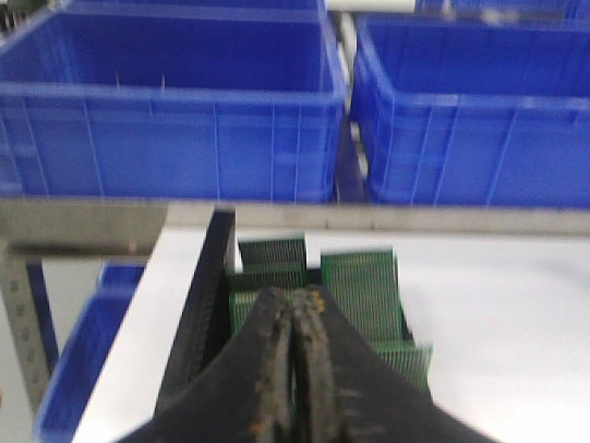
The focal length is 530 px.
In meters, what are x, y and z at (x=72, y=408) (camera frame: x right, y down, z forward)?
(-0.388, 0.325, 0.949)

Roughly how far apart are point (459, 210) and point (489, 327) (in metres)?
0.181

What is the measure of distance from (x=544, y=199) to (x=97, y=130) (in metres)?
0.536

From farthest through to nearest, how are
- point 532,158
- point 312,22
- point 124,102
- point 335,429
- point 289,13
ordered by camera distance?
point 289,13
point 312,22
point 532,158
point 124,102
point 335,429

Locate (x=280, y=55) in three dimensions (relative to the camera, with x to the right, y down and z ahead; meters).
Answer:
(-0.023, -0.266, 0.847)

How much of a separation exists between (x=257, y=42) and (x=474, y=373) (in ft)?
1.942

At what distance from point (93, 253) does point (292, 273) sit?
1.194 ft

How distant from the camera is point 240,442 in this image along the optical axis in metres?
0.062

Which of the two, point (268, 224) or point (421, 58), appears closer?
point (268, 224)

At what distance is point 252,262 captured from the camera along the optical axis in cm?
47.2

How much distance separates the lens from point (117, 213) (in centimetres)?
64.5

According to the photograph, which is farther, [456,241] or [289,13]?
[289,13]

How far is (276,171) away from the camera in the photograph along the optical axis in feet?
2.058

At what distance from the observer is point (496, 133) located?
0.603m

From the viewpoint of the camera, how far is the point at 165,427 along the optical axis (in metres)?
0.066

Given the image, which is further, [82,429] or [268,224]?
[268,224]

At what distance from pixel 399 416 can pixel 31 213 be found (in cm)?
66.0

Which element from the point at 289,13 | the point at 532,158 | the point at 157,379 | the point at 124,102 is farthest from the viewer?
the point at 289,13

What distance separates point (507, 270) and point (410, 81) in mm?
388

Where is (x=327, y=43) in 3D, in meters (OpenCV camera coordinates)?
(0.045, -0.244, 0.724)

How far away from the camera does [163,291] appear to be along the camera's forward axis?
1.786 feet

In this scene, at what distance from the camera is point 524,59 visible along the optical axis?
2.810 feet

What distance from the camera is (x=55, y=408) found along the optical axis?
886 millimetres
